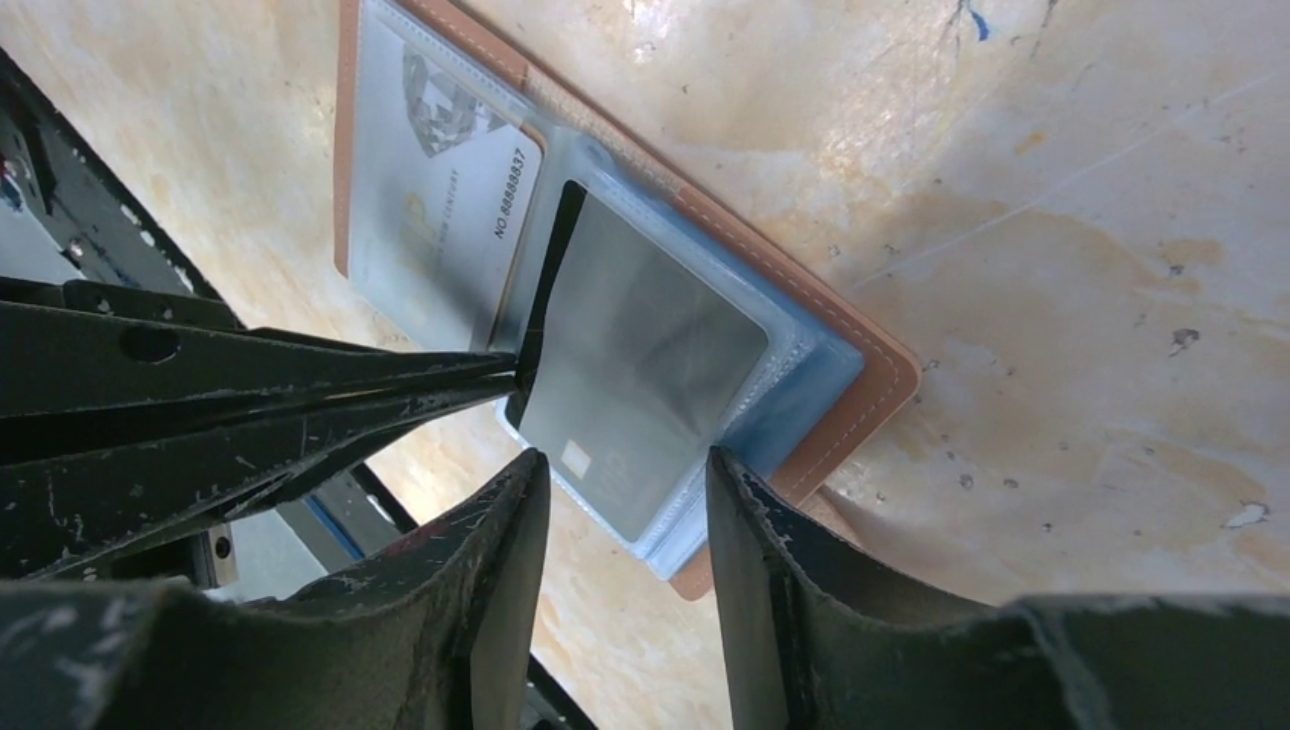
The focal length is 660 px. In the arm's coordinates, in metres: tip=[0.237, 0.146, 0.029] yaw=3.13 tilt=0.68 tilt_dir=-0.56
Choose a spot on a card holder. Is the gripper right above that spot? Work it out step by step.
Card holder: at (534, 113)
Where the gripper would land: (655, 436)
Offset right in the picture ≈ -0.031 m
Offset up in the picture ≈ 0.070 m
Picture right, in the arm's axes = (cos(yaw), sin(yaw)) = (cos(3.13), sin(3.13)) = (-1.000, 0.012)
Picture up, in the arm's axes = (-sin(yaw), cos(yaw)) = (-0.012, -1.000)
Move = offset right × picture right + offset up × picture up = -0.031 × (-1.000, 0.012) + 0.070 × (-0.012, -1.000) = (0.030, -0.070) m
New position = tip + move = (0.237, 0.146) + (0.030, -0.070) = (0.267, 0.076) m
Distance to move = √(0.030² + (-0.070)²) = 0.076 m
Lined up (within 0.02 m)? 0.076 ≥ 0.02, so no
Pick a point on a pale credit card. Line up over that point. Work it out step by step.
Pale credit card: at (444, 155)
Where the gripper would land: (655, 436)
Offset right in the picture ≈ -0.059 m
Offset up in the picture ≈ 0.057 m
Picture right, in the arm's axes = (cos(yaw), sin(yaw)) = (cos(3.13), sin(3.13)) = (-1.000, 0.012)
Picture up, in the arm's axes = (-sin(yaw), cos(yaw)) = (-0.012, -1.000)
Move = offset right × picture right + offset up × picture up = -0.059 × (-1.000, 0.012) + 0.057 × (-0.012, -1.000) = (0.058, -0.058) m
New position = tip + move = (0.237, 0.146) + (0.058, -0.058) = (0.295, 0.088) m
Distance to move = √(0.058² + (-0.058)²) = 0.082 m
Lined up to begin with (within 0.02 m)? 0.082 ≥ 0.02, so no
